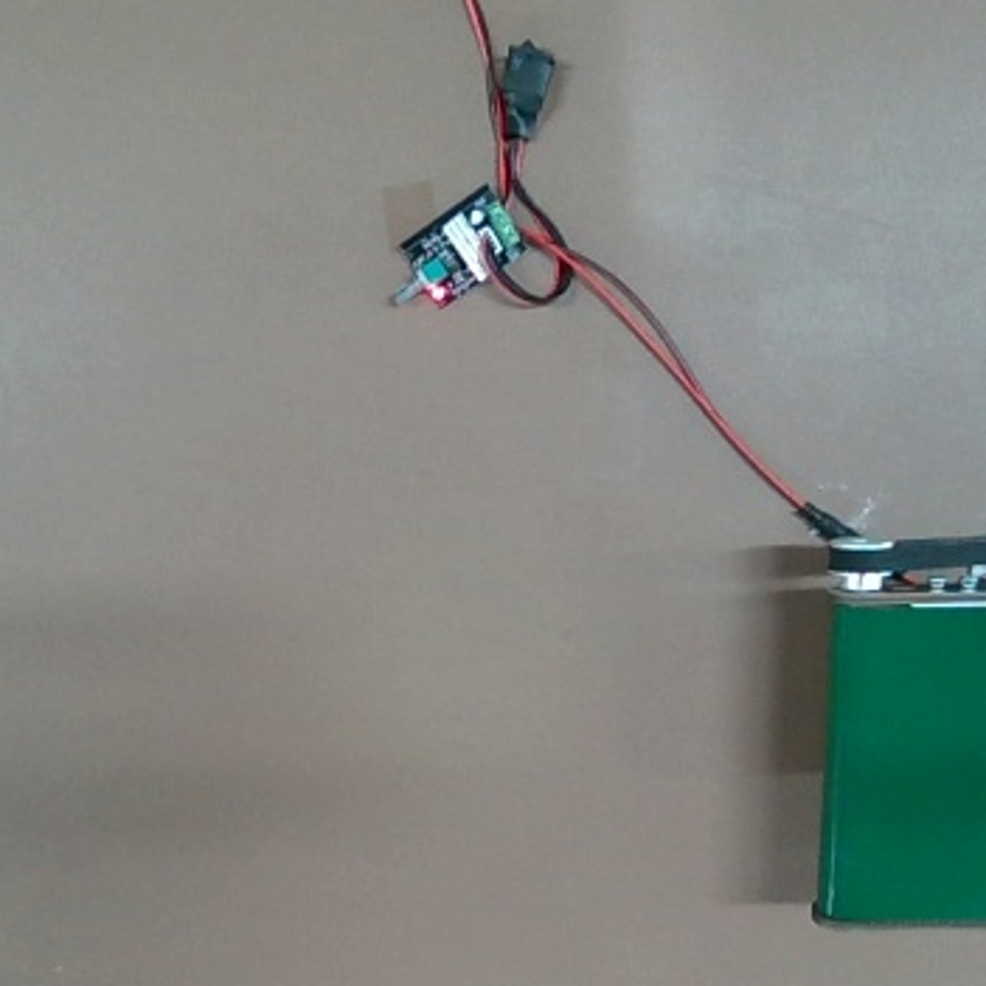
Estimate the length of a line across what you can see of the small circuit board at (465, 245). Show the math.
True size ≈ 6.2 cm
Edges: (397, 293), (508, 216)
Size in the image = √((508 - 397)² + (293 - 216)²) = 135 px
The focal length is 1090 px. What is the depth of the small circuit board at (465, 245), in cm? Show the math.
Depth = focal length × true size / size in the image = 1090 × 6.2 / 135 = 50.1 cm
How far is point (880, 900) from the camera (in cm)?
49.8
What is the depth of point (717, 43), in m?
0.489
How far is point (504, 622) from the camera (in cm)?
55.0
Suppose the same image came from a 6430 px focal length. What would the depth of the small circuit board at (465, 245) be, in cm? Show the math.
Depth = focal length × true size / size in the image = 6430 × 6.2 / 135 = 295.3 cm
